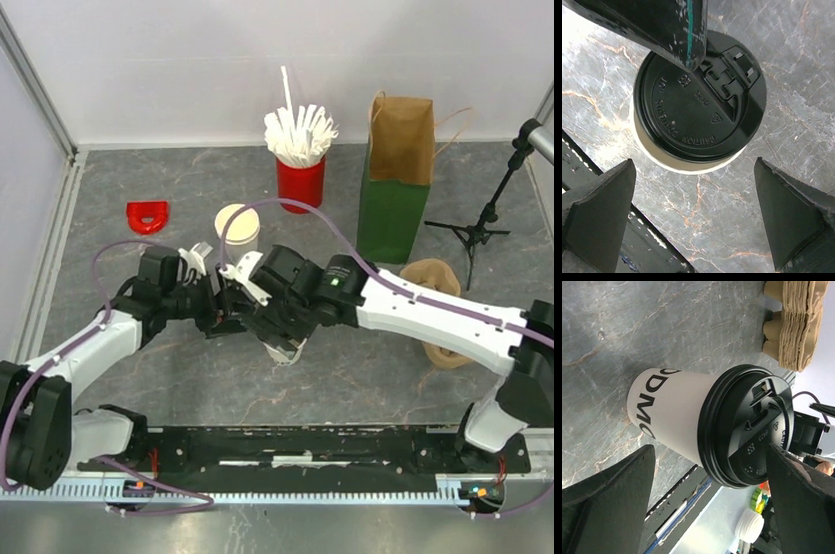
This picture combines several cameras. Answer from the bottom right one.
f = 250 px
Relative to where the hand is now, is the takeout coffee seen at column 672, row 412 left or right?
Left
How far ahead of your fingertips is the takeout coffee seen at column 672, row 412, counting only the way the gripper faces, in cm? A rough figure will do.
Approx. 4 cm
